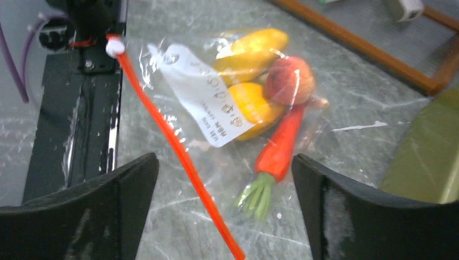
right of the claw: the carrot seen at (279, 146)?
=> Yep
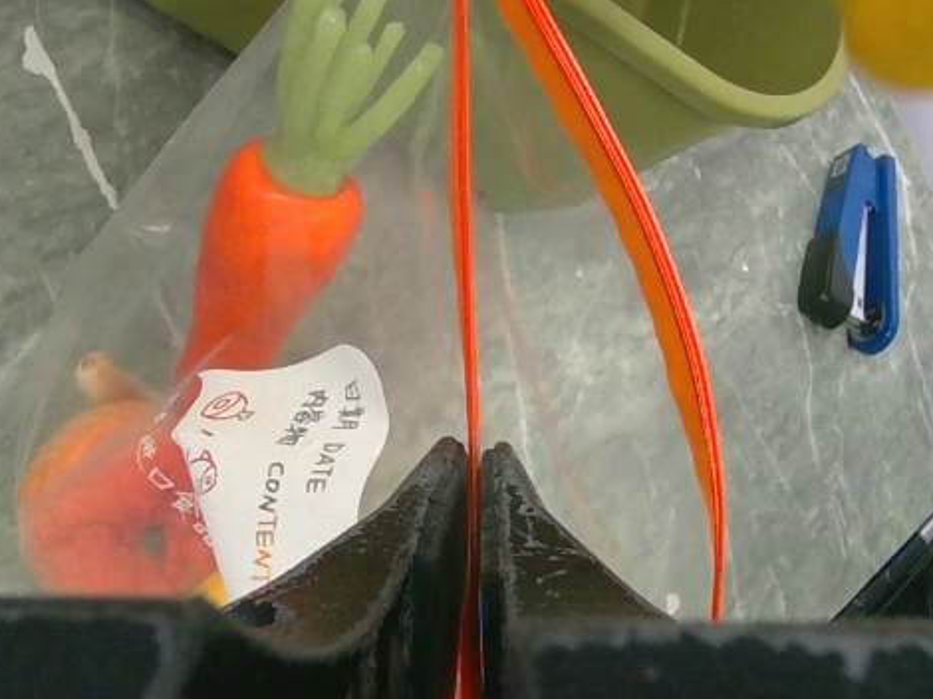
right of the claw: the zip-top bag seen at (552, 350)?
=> Yep
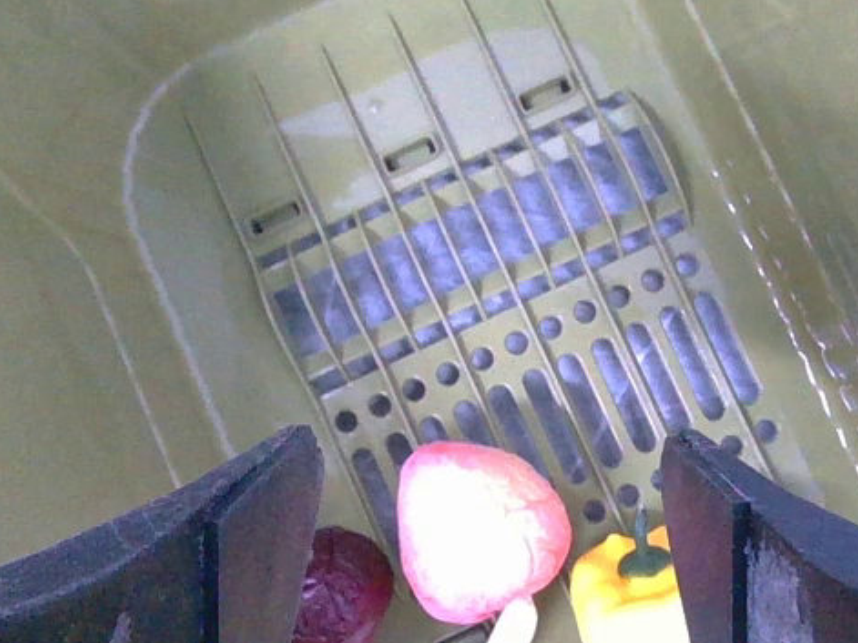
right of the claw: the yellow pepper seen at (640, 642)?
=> Yep
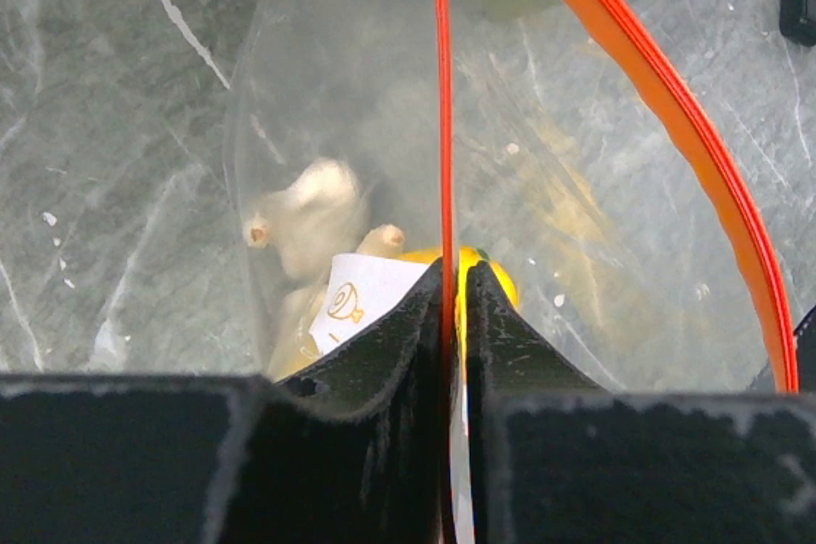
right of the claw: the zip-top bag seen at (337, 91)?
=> Nope
